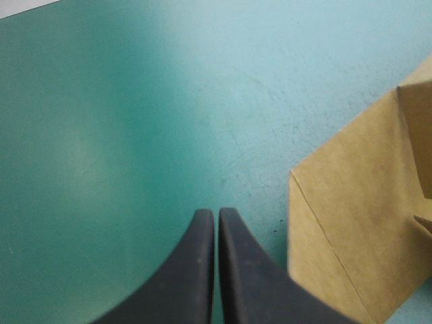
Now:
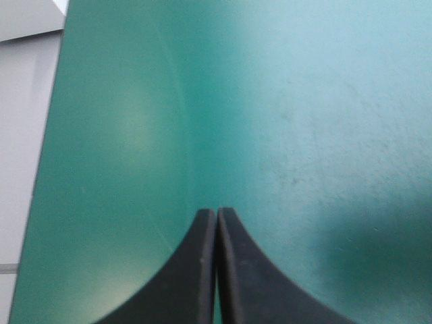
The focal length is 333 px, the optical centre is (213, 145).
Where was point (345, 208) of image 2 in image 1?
[272, 194]
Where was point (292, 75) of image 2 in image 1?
[201, 81]
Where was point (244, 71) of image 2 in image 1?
[156, 87]
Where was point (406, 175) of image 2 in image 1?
[319, 149]
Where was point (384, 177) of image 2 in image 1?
[301, 156]
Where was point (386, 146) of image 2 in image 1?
[297, 127]
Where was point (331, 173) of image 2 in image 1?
[254, 165]
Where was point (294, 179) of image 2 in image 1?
[222, 178]
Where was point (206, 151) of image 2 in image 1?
[135, 173]
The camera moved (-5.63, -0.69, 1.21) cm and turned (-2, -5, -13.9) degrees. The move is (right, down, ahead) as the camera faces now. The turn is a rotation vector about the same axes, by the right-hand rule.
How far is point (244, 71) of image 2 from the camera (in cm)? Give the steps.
Match in image 1: (156, 87)
Lens distortion: small
With the camera's turn undone = (156, 87) rotated by (2, 5, 13.9) degrees = (202, 67)
Shift in x = 202 - 244 = -42 px
Pixels from centre = 202 - 213 = -11 px
Depth = (focal length × move right - pixels from centre × move ahead) / shift = (333 × (-5.63) - (-11) × 1.21) / (-42) = (-1874.79 - (-13.31)) / (-42) = -1861.48 / (-42) = 44.3 cm
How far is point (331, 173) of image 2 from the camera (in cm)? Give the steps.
Match in image 1: (254, 165)
Lens distortion: small
With the camera's turn undone = (254, 165) rotated by (2, 5, 13.9) degrees = (279, 167)
Shift in x = 279 - 331 = -52 px
Pixels from centre = 279 - 213 = 66 px
Depth = (focal length × move right - pixels from centre × move ahead) / shift = (333 × (-5.63) - 66 × 1.21) / (-52) = (-1874.79 - 79.86) / (-52) = -1954.65 / (-52) = 37.6 cm
